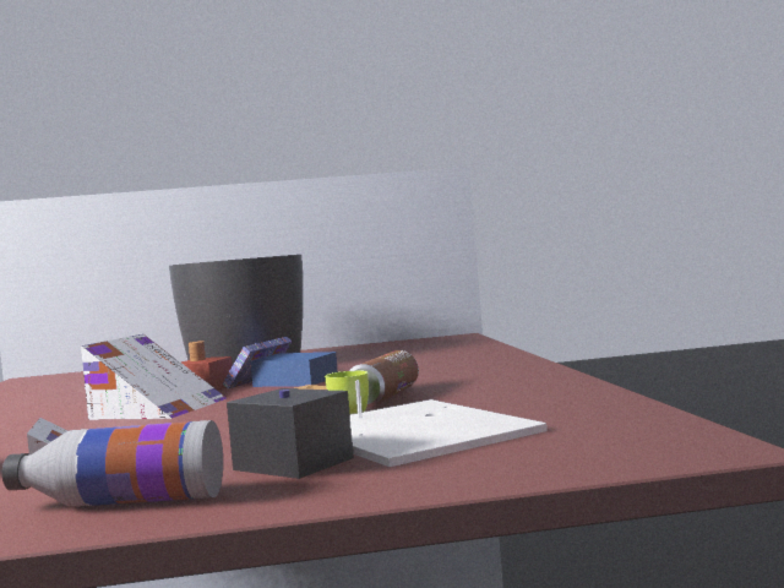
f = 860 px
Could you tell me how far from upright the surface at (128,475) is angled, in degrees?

About 4 degrees

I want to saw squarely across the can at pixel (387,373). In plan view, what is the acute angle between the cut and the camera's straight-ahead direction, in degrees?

About 69 degrees

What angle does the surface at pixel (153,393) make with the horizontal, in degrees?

About 37 degrees

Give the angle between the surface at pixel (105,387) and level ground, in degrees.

About 90 degrees

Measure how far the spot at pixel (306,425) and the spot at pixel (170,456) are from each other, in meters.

About 0.124 m

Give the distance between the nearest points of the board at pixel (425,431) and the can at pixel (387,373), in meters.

About 0.049 m

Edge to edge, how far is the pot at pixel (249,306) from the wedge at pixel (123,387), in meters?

About 0.176 m

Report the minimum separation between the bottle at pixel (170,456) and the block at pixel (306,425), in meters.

About 0.039 m

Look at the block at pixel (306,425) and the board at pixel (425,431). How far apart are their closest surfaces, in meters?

About 0.007 m

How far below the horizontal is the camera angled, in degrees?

About 3 degrees

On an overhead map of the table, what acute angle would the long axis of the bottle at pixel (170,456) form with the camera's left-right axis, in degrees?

About 4 degrees

